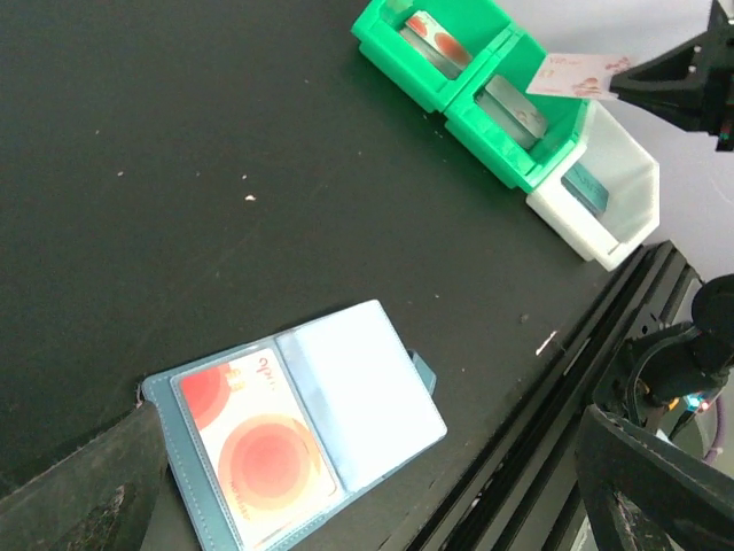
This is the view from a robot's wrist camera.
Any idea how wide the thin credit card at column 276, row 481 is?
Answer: 5.3 centimeters
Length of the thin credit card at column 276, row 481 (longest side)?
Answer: 8.8 centimeters
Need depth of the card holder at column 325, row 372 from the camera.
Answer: 26.3 centimeters
